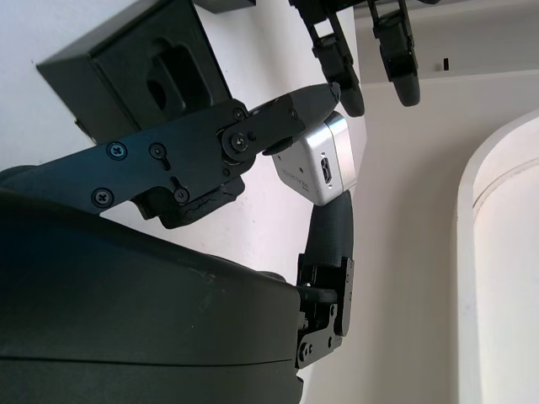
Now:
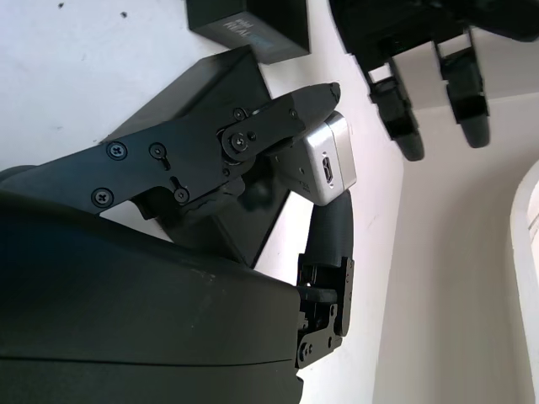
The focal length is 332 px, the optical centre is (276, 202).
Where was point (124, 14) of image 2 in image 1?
out of view
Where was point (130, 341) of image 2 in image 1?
on the gripper
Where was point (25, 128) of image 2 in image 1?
out of view
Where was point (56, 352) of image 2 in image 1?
on the gripper
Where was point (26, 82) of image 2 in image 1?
out of view
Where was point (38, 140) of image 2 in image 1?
out of view
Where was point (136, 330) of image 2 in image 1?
on the gripper
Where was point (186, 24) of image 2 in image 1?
out of view
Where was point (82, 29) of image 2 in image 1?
out of view
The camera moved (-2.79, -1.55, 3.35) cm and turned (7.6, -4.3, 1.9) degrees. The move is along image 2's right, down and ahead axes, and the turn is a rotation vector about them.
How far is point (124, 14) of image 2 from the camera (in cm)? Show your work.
In image 1: out of view, so can't triangulate
Depth ≈ 15.5 cm
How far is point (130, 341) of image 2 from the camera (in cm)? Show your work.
In image 1: it moves with the camera, so can't triangulate
Depth ≈ 5.7 cm
